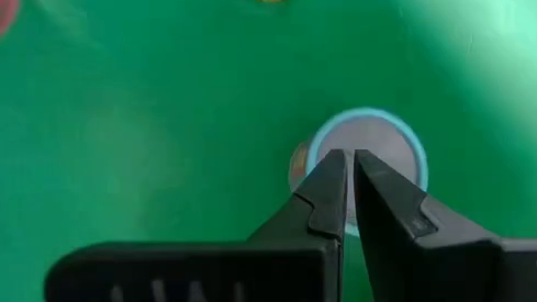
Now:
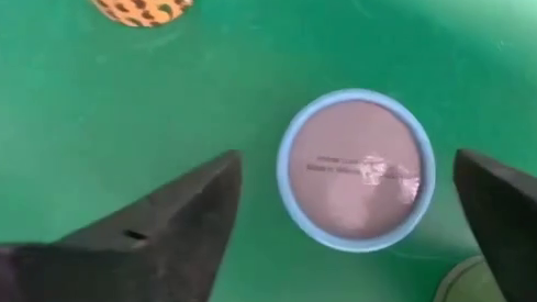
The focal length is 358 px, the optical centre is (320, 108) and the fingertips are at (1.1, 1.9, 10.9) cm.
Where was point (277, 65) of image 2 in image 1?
[332, 71]
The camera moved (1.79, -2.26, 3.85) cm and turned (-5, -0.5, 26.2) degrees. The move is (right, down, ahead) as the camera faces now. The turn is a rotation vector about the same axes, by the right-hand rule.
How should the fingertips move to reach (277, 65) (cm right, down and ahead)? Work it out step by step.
Same point in image 1: (332, 71)
Lens distortion: small
Without the rotation = (332, 71) rotated by (5, 0.5, -26.2) degrees = (310, 38)
Disparity in x = 310 - 277 = 33 px
Pixels from centre = 310 - 320 = -10 px
Depth = (focal length * move right - pixels from centre * move ahead) / disparity = (358 * 1.79 - (-10) * 3.85) / 33 = (640.82 - (-38.5)) / 33 = 679.32 / 33 = 20.6 cm
Right of the camera = (x - centre x) * depth / focal length = (277 - 320) * 20.6 / 358 = -2.5 cm
Down from the camera = (y - centre y) * depth / focal length = (65 - 108) * 20.6 / 358 = -2.5 cm
From the fingertips = (right, down, depth) - fingertips = (-2.5, -2.5, 20.6) - (1.1, 1.9, 10.9) = (-3.6, -4.4, 9.7) cm
Between the fingers? no
